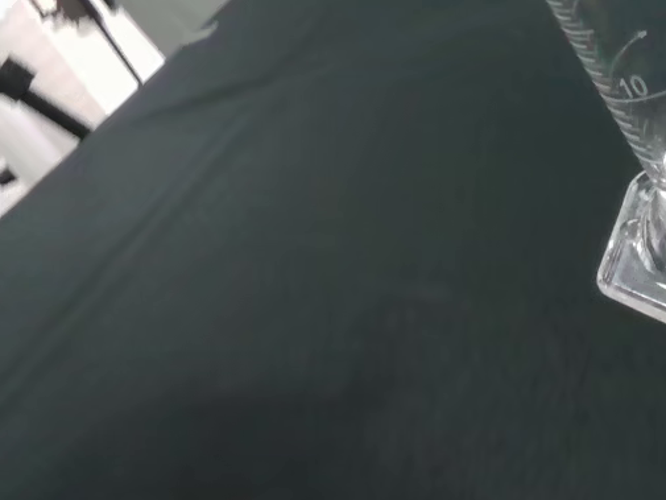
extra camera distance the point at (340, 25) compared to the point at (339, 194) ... 22.5 centimetres
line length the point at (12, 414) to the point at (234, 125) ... 26.2 centimetres
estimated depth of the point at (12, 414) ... 41.6 centimetres
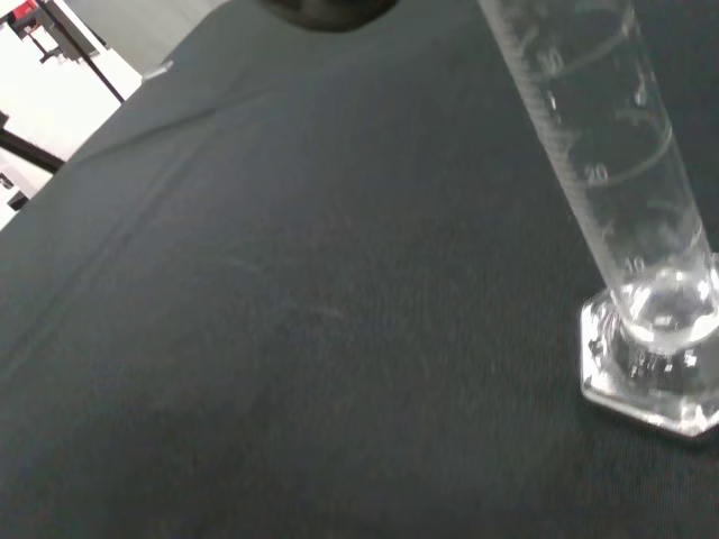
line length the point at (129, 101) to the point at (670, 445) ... 74.7 centimetres
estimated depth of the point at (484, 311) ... 25.1 centimetres
